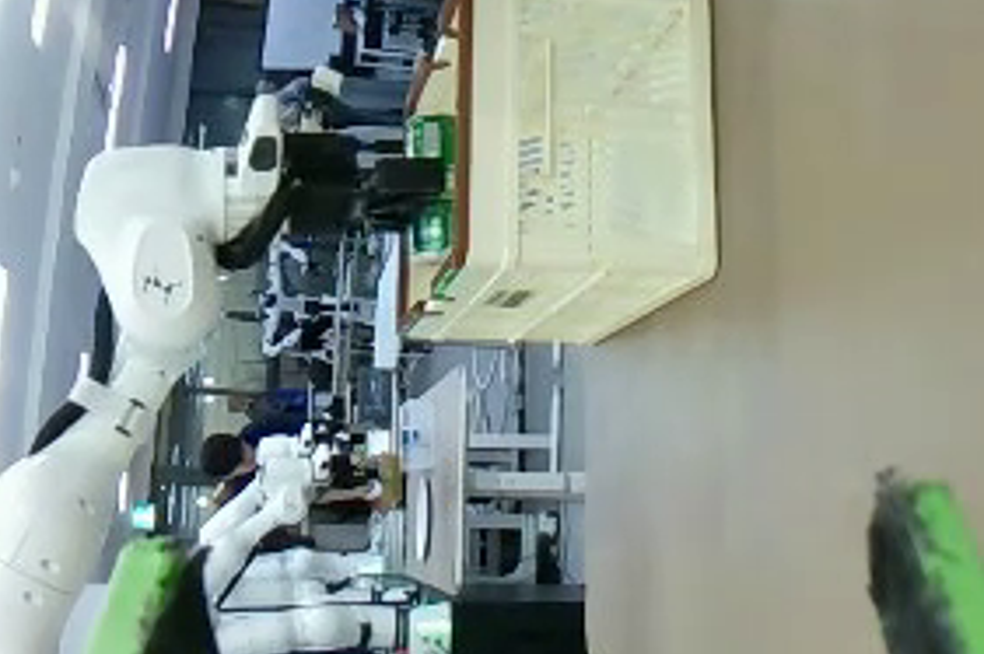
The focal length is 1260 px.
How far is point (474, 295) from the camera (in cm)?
103.1
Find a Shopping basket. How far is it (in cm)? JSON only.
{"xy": [576, 148], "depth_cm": 96.2}
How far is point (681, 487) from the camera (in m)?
1.018
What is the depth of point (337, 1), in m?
5.338
